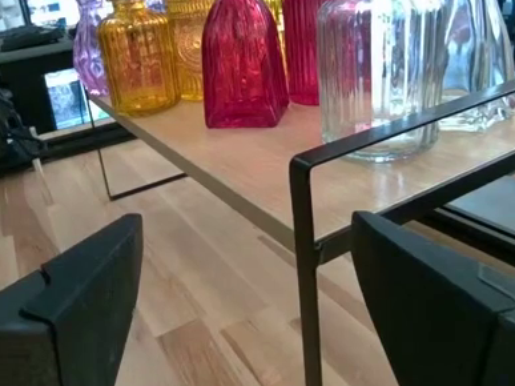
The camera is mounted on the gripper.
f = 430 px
### Numbering them 1 and 2 from the right in this photo, which gets number 1, the yellow vase at x=136, y=43 or the red vase at x=245, y=95?
The red vase

### If every pixel's x is replaced by image width minus x, does the yellow vase at x=136, y=43 then sit to the right or left of the red vase at x=245, y=95?
Right

